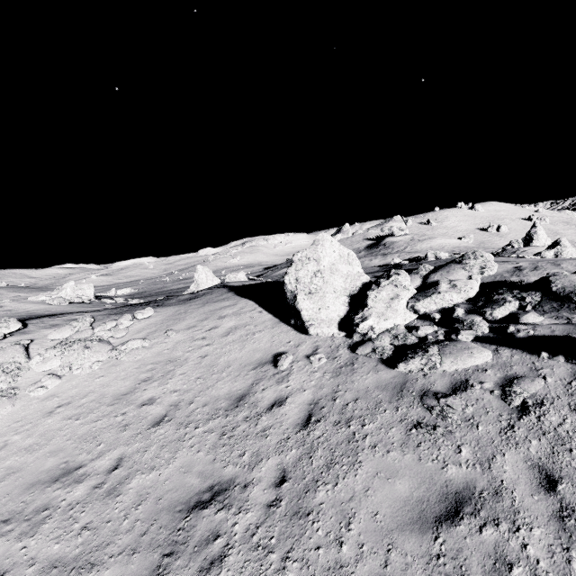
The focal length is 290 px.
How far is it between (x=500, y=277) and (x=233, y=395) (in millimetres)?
9706

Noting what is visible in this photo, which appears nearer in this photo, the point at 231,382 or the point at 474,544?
the point at 474,544

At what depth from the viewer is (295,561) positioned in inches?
165

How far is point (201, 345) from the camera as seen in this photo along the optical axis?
440 inches

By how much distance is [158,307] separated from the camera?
55.0 ft

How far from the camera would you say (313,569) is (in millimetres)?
4047

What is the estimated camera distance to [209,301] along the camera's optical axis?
52.5 ft

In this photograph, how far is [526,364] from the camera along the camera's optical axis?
6.05m

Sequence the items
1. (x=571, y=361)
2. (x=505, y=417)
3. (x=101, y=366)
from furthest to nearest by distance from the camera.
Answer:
1. (x=101, y=366)
2. (x=571, y=361)
3. (x=505, y=417)

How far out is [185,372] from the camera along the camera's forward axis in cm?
971

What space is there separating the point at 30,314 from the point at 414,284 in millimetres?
26182

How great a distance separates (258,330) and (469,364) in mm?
7053

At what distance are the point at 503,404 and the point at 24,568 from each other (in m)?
9.05

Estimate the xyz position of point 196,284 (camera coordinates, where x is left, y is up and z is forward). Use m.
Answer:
(10.76, 0.37, 33.94)

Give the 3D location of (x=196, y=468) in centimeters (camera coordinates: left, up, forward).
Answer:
(195, -385, 615)

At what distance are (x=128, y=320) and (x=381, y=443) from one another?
1298cm

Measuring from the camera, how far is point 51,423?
28.1 ft

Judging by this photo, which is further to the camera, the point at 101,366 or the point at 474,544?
the point at 101,366

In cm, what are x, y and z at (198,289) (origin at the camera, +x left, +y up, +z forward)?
(966, -15, 3106)

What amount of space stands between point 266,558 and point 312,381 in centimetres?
394

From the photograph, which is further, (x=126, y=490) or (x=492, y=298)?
(x=492, y=298)

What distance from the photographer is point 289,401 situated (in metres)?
7.31

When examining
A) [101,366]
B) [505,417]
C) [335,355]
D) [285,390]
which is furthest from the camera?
[101,366]
